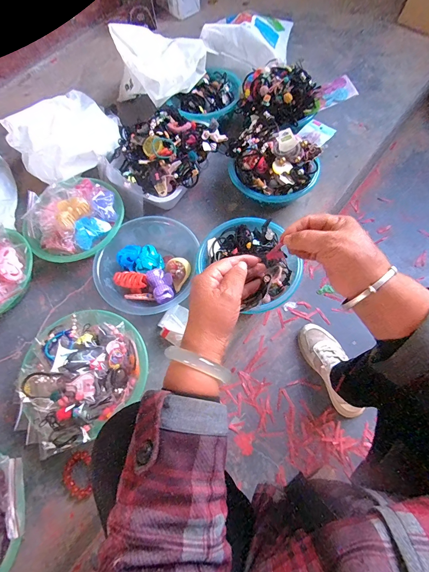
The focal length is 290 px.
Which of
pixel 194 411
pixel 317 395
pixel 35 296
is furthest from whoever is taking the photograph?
pixel 317 395

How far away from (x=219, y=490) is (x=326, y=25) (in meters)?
1.516

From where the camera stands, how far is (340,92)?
79.4 centimetres

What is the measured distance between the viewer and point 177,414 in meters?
0.270

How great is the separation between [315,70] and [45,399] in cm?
129.8

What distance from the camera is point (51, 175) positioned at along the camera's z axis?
76.5 cm

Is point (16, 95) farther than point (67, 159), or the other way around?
point (16, 95)

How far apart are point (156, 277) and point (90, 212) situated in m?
0.215

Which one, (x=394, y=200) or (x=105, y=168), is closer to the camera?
(x=105, y=168)

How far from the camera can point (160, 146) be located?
2.272ft

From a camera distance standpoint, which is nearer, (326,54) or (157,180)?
(157,180)

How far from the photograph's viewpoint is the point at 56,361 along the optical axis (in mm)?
511

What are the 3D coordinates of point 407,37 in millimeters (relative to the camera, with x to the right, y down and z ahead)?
(740, -952, 1104)

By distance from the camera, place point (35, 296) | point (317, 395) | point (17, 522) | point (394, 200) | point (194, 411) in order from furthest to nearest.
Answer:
point (394, 200), point (317, 395), point (35, 296), point (17, 522), point (194, 411)

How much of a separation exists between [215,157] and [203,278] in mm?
625

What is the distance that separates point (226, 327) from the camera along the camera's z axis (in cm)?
29.9

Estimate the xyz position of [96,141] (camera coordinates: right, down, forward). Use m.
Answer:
(-0.322, -0.394, 0.784)

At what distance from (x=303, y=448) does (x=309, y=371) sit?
188mm

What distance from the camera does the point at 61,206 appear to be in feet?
2.132

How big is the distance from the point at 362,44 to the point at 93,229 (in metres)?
1.189

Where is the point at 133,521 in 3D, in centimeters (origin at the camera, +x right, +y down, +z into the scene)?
(-6.8, 19.8, 24.3)

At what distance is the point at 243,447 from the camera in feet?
2.358

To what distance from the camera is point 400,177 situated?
1.062 meters
